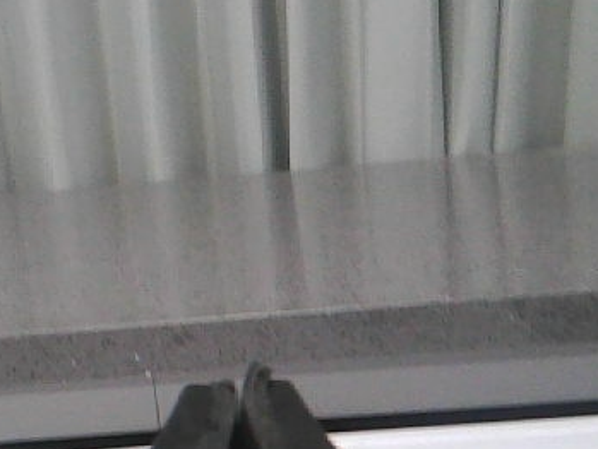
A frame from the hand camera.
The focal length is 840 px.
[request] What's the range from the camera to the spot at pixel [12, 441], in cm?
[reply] 59.6 centimeters
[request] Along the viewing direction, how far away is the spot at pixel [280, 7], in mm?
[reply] 1152 millimeters
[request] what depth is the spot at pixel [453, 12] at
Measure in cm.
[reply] 114.7 centimeters
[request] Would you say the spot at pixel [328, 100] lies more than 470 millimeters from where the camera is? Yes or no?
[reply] yes
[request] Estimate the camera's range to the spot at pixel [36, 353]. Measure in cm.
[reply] 57.2 centimeters
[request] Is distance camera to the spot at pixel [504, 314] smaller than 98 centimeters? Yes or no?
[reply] yes
